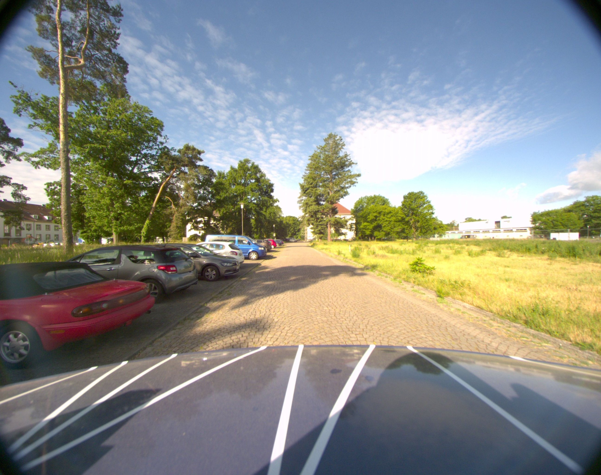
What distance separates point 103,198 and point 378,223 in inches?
2377

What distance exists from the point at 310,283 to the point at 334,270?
11.2 feet

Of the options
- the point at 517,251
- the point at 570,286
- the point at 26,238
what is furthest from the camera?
the point at 26,238

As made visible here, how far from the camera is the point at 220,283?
8.35 m

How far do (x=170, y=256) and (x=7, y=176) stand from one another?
51.8m

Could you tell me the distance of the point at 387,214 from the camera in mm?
57952

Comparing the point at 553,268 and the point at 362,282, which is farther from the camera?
the point at 553,268

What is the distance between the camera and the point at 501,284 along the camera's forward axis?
262 inches

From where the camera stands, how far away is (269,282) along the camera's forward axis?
814 centimetres

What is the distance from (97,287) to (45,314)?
1.14 m

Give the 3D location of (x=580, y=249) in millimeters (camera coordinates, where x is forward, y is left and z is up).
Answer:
(12628, -16684, -591)

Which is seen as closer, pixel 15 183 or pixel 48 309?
pixel 48 309

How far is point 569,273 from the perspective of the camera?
28.7 feet

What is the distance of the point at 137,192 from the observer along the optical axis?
1636 inches

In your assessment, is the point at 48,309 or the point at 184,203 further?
the point at 184,203

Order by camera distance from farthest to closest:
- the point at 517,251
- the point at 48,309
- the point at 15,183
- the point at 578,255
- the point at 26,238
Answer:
the point at 26,238
the point at 15,183
the point at 517,251
the point at 578,255
the point at 48,309

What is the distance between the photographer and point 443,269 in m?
10.3

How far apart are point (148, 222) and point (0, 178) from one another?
2153 centimetres

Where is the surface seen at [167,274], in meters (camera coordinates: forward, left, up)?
(5.37, 3.43, -0.87)

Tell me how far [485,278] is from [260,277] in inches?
348

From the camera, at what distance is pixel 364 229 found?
62874mm

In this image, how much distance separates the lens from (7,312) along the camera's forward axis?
105 inches

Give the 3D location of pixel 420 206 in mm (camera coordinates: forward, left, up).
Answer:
(46685, -26295, 7473)
